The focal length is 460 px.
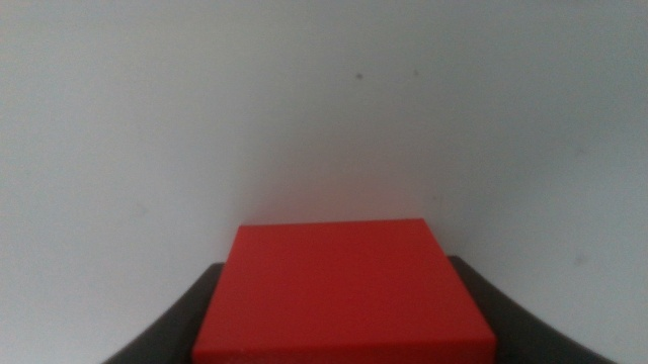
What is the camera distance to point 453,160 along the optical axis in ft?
0.41

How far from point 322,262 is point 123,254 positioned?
0.201 feet

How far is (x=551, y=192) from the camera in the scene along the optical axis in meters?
0.13

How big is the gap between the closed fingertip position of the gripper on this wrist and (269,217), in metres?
0.03

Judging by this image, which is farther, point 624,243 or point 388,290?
point 624,243

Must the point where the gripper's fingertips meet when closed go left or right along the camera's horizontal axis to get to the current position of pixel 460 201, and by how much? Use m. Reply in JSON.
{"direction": "right", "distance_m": 0.034}

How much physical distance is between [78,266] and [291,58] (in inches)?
3.25

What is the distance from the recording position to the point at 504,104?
0.394 ft

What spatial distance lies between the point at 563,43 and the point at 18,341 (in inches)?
6.78

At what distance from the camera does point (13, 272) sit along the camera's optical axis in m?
0.13

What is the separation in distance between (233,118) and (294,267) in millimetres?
43

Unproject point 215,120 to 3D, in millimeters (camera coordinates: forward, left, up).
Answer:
(119, 28, 16)

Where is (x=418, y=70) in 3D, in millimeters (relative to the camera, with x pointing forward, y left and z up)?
(117, -24, 29)

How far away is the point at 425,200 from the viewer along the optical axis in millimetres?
127

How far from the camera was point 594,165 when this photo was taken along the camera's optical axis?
125 mm

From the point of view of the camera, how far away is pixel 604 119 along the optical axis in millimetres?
122

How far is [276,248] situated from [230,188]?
0.02 meters

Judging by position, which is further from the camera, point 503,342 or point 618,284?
point 618,284

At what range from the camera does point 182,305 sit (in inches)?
3.77

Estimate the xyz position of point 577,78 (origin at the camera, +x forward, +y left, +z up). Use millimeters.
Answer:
(119, -65, 27)

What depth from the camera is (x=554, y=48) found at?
4.59 inches

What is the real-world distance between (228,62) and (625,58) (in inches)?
3.99

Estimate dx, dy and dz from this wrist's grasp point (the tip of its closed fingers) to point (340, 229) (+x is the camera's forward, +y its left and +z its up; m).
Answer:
(0.003, 0.000, 0.019)
